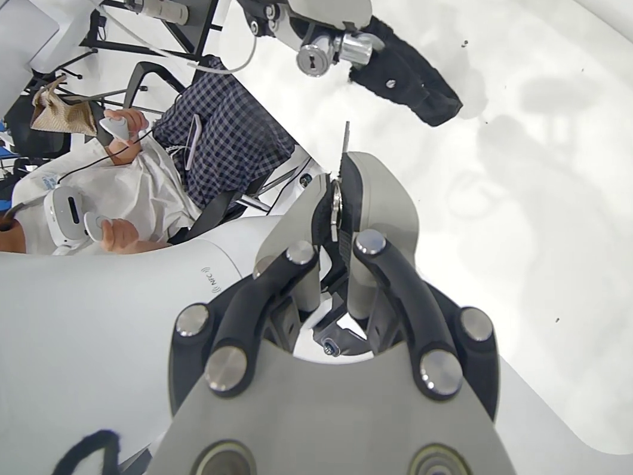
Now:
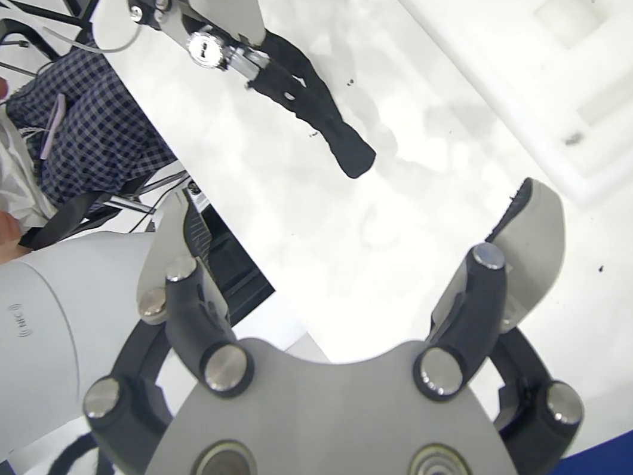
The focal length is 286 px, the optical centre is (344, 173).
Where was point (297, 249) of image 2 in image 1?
[424, 214]
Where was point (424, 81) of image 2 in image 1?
[543, 26]
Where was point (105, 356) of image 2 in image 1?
hidden
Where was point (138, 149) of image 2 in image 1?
[259, 151]
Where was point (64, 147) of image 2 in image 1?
[205, 157]
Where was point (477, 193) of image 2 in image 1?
[619, 129]
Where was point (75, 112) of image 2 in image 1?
[211, 126]
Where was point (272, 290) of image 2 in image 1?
hidden
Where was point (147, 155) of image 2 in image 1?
[266, 157]
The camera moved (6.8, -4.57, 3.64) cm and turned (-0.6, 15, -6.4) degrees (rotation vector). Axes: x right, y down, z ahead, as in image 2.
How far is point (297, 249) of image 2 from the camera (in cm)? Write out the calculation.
In image 1: (424, 214)
Lens distortion: small
With the camera's turn undone = (424, 214) rotated by (0.6, -15, 6.4) degrees = (343, 214)
Disparity in x = 343 - 297 = 46 px
Pixels from centre = 343 - 344 = -1 px
Depth = (focal length × move right - pixels from centre × move ahead) / disparity = (286 × 6.8 - (-1) × 3.64) / 46 = (1944.8 - (-3.64)) / 46 = 1948.44 / 46 = 42.4 cm
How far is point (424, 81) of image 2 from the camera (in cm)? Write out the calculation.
In image 1: (543, 26)
Lens distortion: too large to triangulate
Depth by eye ≈ 32.7 cm
